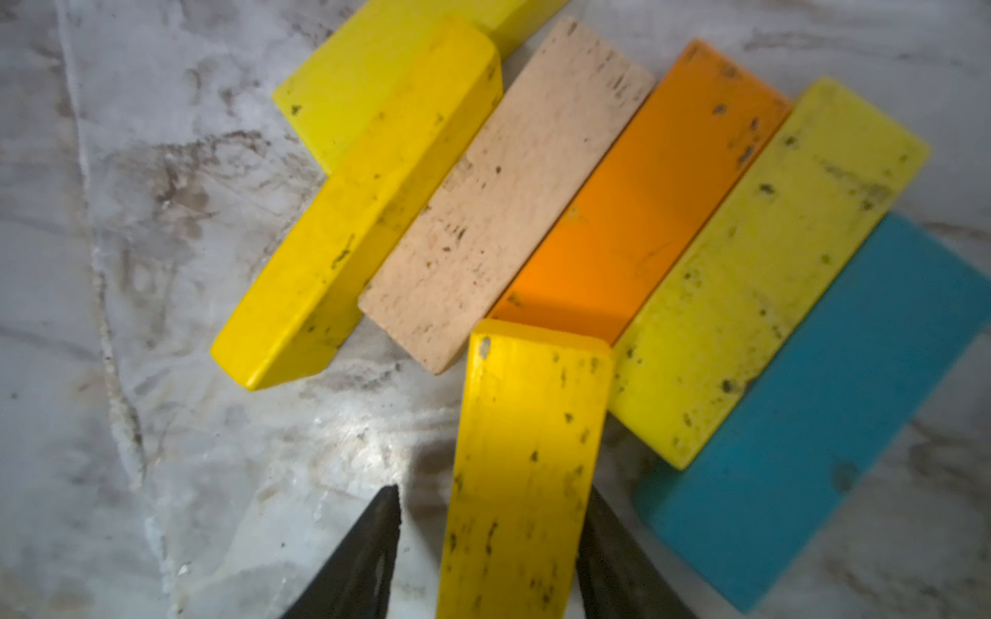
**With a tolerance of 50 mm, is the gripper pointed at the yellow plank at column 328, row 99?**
Nope

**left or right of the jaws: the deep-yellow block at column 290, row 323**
left

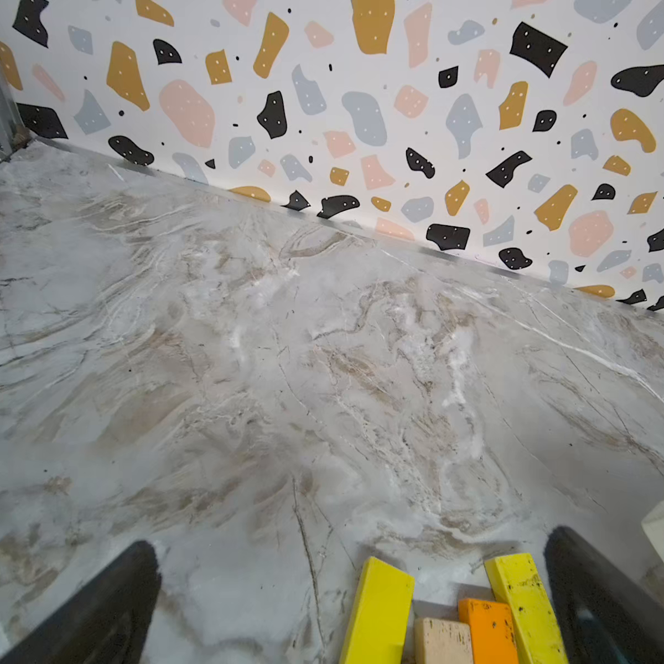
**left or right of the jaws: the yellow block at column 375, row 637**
right

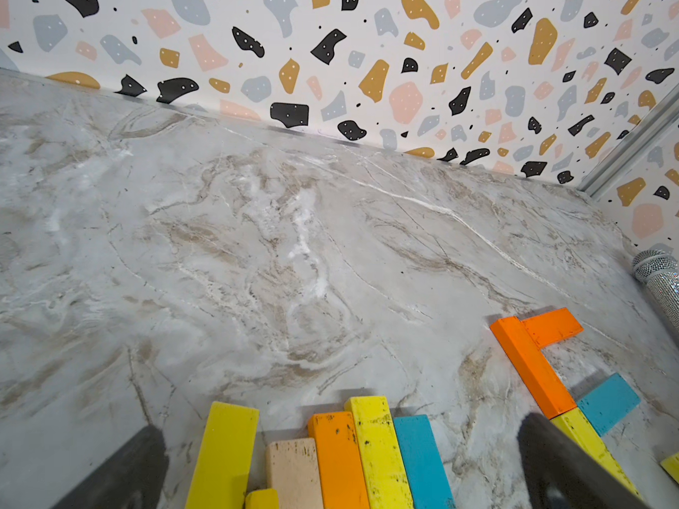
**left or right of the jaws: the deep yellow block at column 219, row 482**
left

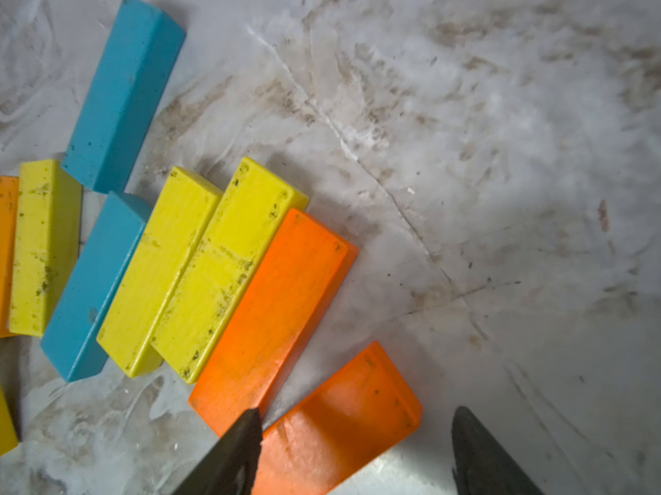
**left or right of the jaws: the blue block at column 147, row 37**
left

